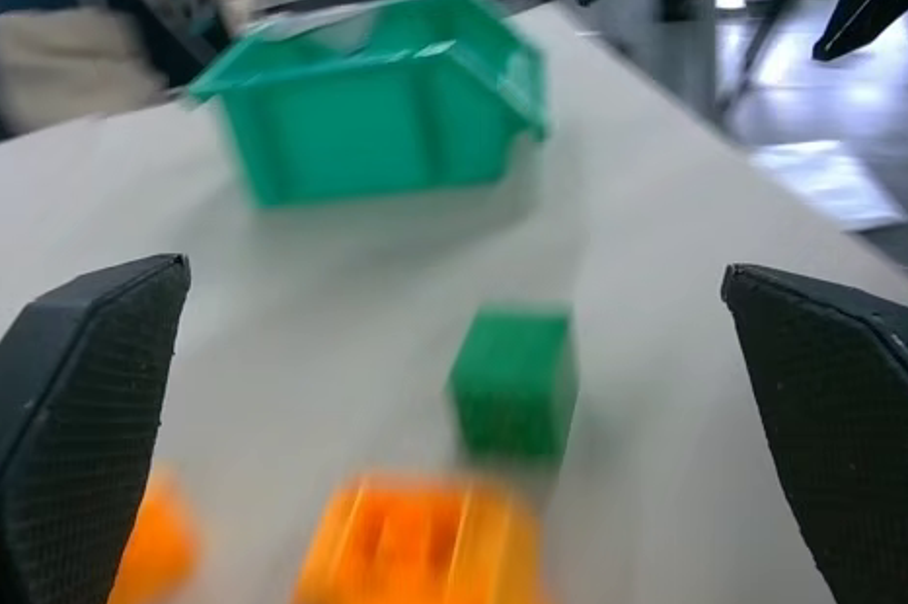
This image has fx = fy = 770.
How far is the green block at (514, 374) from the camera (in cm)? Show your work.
True size ~ 4.6 cm
Opposite edges: (509, 456), (518, 310)
Size in pixels = sqrt((518 - 509)**2 + (456 - 310)**2) = 146 px
Distance = focal length * true size / size in pixels = 770 * 4.6 / 146 = 24.3 cm
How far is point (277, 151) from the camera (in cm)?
42.1
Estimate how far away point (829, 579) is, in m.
0.077
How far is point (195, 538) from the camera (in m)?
0.235
